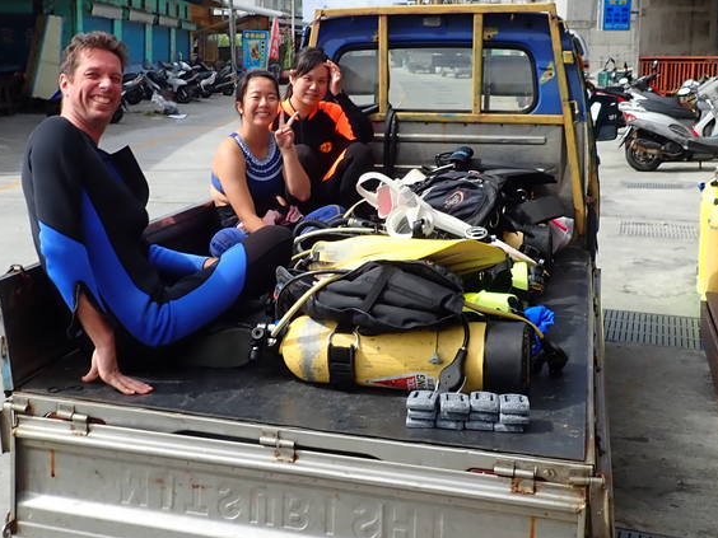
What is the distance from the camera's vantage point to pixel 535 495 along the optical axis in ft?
8.02

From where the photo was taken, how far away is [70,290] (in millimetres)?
2900

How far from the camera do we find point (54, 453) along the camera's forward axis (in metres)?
2.83

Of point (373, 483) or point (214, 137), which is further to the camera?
point (214, 137)

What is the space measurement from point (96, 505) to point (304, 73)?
2.84 m

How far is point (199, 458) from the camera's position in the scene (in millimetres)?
2673

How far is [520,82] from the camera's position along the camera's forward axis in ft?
18.7

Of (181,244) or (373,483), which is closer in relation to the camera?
(373,483)

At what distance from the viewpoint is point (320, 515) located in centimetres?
262

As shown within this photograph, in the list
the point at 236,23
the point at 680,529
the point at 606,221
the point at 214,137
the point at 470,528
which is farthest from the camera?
the point at 236,23

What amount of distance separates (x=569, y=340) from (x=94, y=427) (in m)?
1.77

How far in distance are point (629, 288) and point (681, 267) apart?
0.89m

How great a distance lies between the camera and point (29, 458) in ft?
9.35

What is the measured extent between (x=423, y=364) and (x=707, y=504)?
1745mm

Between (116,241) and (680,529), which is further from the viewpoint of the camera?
(680,529)

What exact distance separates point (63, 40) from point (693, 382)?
2223 centimetres

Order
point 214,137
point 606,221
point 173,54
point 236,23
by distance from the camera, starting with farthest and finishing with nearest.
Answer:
point 236,23 → point 173,54 → point 214,137 → point 606,221

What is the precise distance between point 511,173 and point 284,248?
1.96 metres

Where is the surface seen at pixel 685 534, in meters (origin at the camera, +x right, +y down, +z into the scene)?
(1.23, 1.00, 3.81)

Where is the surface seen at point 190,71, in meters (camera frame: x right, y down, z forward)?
(-5.41, -6.33, 29.66)

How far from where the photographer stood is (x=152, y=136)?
19019mm

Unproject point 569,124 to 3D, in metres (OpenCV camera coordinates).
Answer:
(1.18, -0.82, 5.41)

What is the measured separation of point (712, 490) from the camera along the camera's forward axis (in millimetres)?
4194
